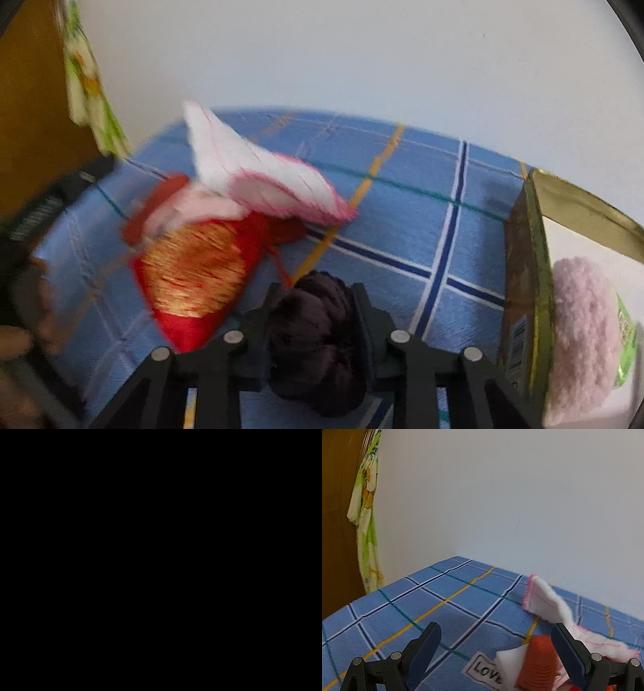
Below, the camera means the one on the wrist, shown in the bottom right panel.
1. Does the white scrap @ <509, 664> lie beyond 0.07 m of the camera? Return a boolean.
True
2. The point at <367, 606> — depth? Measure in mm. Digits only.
218
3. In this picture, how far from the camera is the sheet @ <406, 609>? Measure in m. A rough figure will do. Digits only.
0.23
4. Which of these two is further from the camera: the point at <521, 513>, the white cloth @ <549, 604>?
point at <521, 513>
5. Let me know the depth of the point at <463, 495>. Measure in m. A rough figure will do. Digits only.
0.43
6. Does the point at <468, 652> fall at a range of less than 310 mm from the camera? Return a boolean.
True
